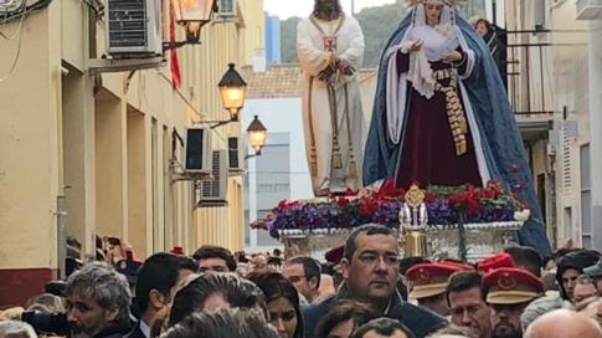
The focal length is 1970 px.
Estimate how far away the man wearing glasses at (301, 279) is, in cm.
1126.6
